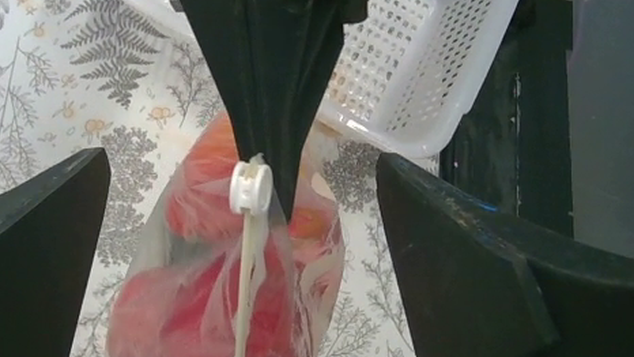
so is the bag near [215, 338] left of the tool tip or what
Reply YES or NO.
YES
